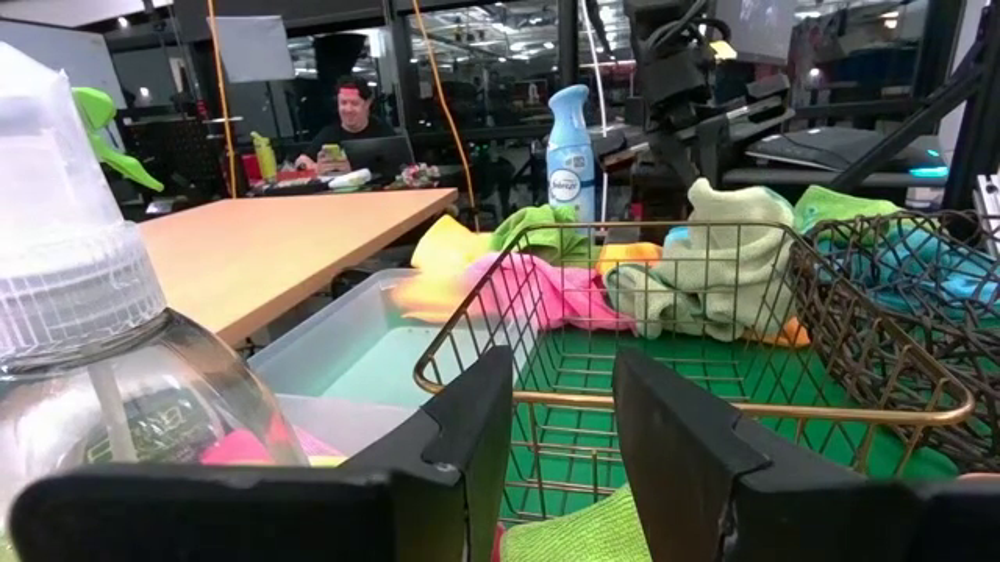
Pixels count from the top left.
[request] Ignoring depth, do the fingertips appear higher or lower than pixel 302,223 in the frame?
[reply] lower
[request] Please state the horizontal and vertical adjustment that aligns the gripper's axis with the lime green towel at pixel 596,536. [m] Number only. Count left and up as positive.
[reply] -0.027, -0.109
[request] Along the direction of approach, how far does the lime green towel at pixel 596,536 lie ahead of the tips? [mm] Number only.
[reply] 60
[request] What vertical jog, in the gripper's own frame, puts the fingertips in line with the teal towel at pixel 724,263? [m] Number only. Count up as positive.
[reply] -0.081
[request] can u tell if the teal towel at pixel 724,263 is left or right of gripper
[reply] right
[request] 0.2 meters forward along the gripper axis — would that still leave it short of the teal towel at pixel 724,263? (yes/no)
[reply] yes
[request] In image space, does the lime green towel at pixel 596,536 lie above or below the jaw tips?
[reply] below
